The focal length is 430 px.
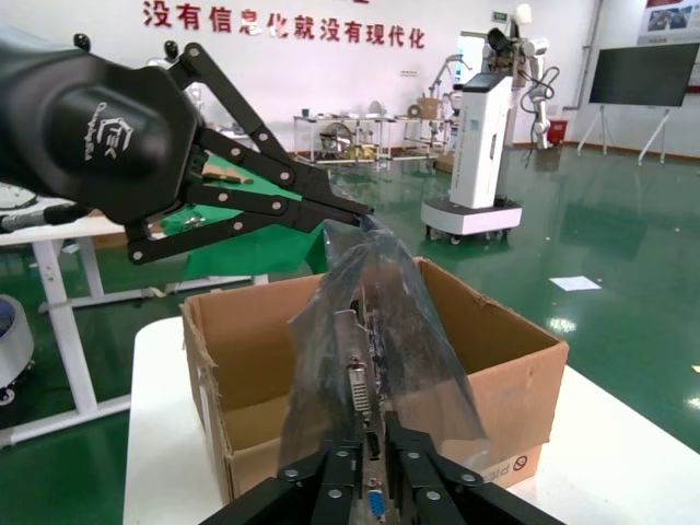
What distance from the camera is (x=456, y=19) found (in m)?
5.621

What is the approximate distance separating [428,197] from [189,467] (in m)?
4.216

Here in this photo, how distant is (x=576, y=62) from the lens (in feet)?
20.730

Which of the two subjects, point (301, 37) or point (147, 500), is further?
point (301, 37)

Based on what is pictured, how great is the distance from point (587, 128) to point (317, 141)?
4125mm

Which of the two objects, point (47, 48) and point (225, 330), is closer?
point (47, 48)

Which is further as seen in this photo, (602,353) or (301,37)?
(301,37)

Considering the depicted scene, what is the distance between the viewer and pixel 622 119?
6.054 meters

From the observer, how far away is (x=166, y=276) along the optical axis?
8.687 ft

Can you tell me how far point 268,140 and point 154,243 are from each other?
0.078 metres

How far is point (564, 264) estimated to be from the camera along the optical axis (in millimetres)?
2860

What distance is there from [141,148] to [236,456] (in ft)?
0.635

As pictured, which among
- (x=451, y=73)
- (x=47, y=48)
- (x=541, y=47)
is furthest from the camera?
(x=451, y=73)

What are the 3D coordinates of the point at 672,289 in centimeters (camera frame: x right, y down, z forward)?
(190.7, 14.3, 252.8)

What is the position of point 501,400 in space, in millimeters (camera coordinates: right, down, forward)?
(129, 117, 369)

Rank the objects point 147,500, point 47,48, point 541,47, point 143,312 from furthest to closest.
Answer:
point 541,47
point 143,312
point 147,500
point 47,48

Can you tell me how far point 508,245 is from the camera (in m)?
3.178

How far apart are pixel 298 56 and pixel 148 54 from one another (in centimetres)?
171.8

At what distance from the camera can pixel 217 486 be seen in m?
0.437

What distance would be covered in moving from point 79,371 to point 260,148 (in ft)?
5.005

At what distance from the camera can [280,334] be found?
0.522 metres

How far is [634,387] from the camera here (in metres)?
1.705

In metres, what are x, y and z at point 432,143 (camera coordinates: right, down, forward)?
(1.027, -1.556, 5.484)
